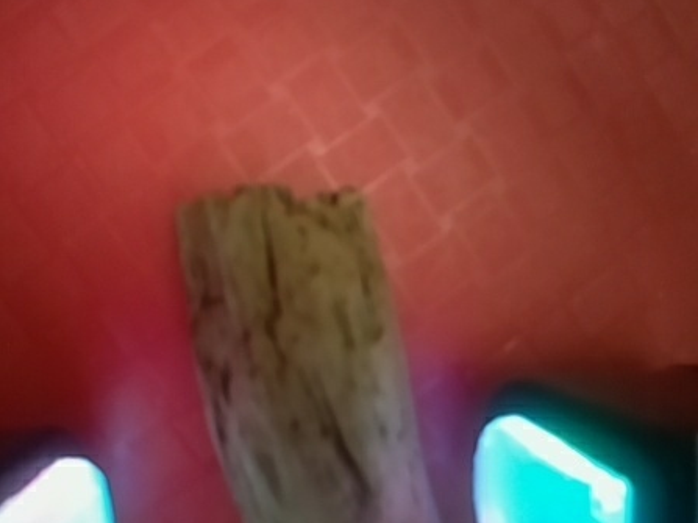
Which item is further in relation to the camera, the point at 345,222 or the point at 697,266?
the point at 697,266

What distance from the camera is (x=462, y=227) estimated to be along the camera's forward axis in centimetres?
6.8

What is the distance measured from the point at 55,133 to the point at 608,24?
0.07 meters

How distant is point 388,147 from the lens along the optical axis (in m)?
0.07

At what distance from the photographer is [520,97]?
2.73 inches

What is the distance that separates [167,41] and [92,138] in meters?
0.01

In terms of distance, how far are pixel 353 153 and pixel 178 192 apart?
0.02 m

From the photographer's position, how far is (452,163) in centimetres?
6.8

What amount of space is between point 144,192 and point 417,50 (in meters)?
0.04

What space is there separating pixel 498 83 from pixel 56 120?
0.06 m

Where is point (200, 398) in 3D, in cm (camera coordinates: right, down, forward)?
(-1.9, 1.7, 6.3)

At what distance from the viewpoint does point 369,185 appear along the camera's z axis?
0.07m

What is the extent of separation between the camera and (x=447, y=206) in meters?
0.07

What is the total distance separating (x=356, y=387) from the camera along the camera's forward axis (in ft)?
0.17

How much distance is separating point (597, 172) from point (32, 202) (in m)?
0.07

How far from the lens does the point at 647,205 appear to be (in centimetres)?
7.3

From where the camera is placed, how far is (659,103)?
73 mm

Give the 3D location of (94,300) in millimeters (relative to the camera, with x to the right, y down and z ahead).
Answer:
(-31, 5, 61)

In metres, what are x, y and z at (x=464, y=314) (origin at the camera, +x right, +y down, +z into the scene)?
(0.015, 0.007, 0.069)

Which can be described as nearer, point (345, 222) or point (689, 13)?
point (345, 222)
